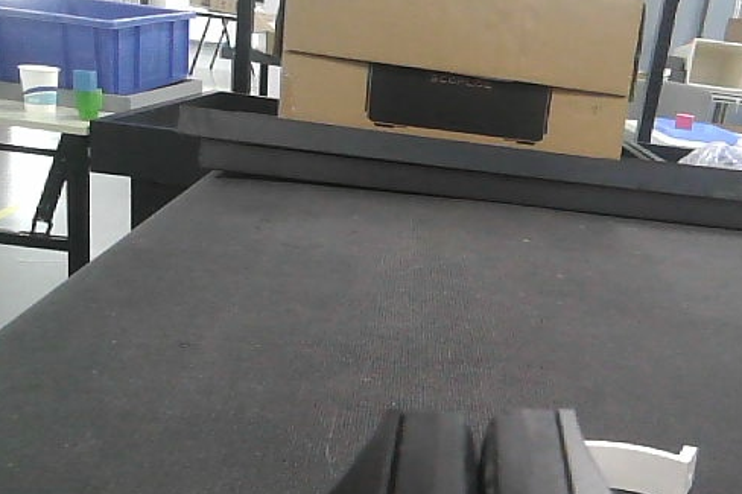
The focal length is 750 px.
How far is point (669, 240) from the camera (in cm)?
93.8
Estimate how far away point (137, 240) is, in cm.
70.4
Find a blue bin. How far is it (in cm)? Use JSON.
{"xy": [136, 44], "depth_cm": 156.8}
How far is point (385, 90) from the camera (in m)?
0.98
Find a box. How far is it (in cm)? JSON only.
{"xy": [402, 47], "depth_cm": 96.6}
